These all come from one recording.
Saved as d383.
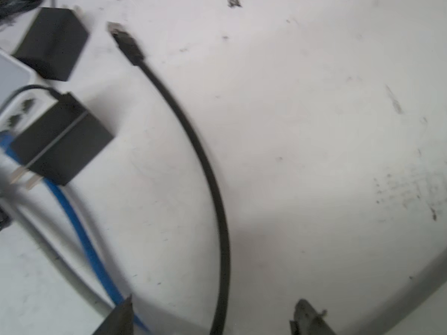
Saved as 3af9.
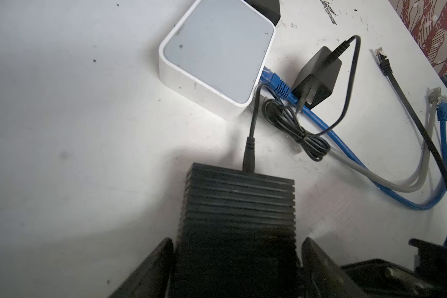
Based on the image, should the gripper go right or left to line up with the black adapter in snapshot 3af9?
right

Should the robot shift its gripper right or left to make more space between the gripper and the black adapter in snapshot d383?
right

